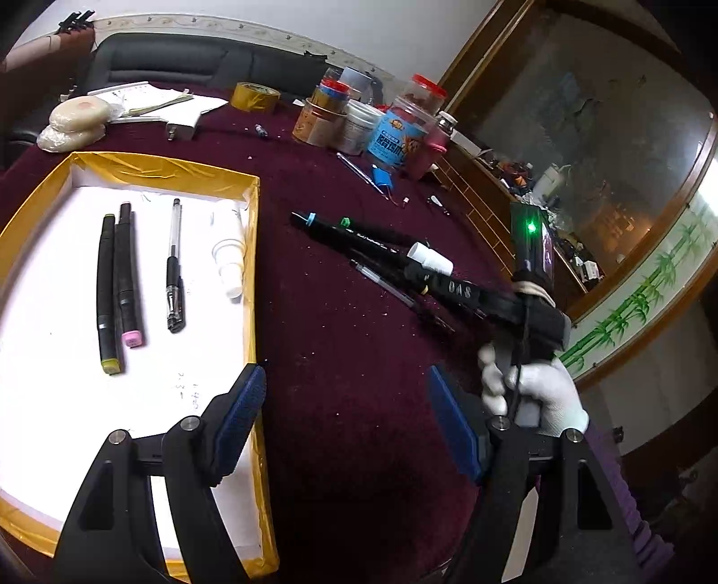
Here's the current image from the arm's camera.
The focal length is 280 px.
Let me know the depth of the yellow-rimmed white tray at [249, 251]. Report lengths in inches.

7.7 in

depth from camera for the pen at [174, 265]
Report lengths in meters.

0.183 m

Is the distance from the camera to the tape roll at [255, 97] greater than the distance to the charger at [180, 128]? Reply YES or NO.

YES

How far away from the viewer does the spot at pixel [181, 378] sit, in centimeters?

14.7 cm

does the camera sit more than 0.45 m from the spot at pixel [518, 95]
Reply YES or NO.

YES

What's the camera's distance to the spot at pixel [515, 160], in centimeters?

110.6 cm

